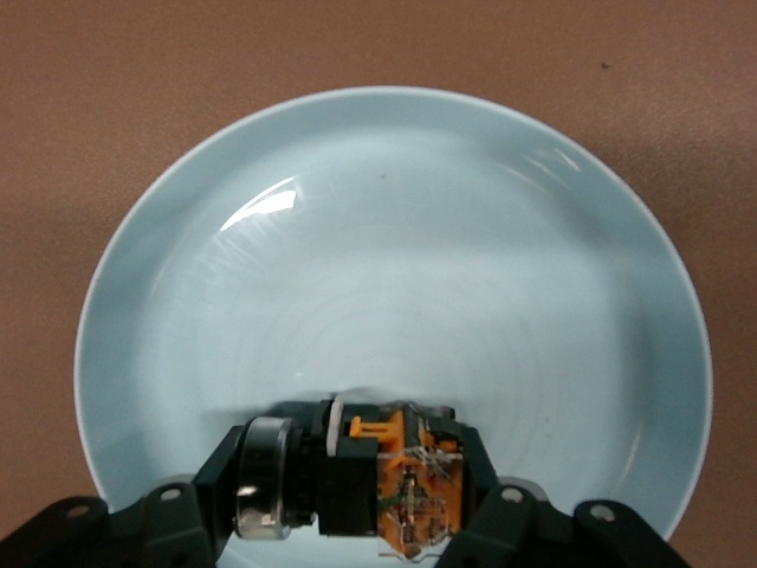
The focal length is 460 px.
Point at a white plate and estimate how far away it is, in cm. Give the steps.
Location: (419, 245)
Opposite edges: (90, 289), (702, 319)
Apparent span = sqrt((702 - 90)^2 + (319 - 289)^2) = 613 px
Real span: about 17.2 cm
Distance from the camera = focal length * real span / apparent span = 460 * 17.2 / 613 = 12.9 cm
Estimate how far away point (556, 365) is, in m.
0.14
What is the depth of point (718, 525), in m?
0.16
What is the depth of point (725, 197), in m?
0.14
